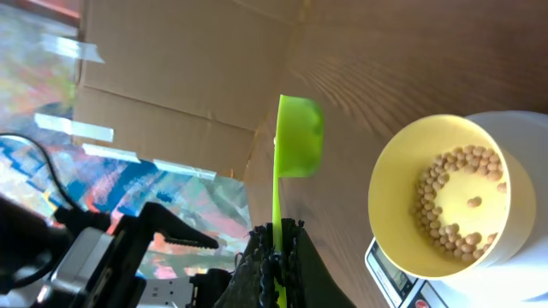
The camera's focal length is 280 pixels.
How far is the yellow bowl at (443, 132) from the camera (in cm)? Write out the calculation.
Physical size ≈ 11.3 cm
Edges: (427, 117), (469, 269)
Size in the image = √((469 - 427)² + (269 - 117)²) = 158 px
Distance from the camera = focal length · physical size / size in the image = 280 · 11.3 / 158 = 20.0 cm
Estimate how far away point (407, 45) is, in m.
0.385
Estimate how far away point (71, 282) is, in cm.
20.0
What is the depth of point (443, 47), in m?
0.325
